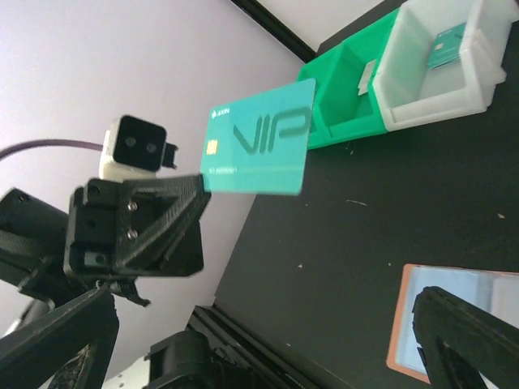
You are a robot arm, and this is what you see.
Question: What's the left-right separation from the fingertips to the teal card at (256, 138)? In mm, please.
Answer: 4 mm left

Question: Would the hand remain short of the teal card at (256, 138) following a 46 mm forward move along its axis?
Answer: Yes

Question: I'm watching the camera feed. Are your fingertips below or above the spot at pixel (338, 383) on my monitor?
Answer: Above

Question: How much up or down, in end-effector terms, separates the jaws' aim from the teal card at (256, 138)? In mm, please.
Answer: 27 mm up

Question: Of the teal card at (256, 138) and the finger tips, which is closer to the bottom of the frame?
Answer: The finger tips

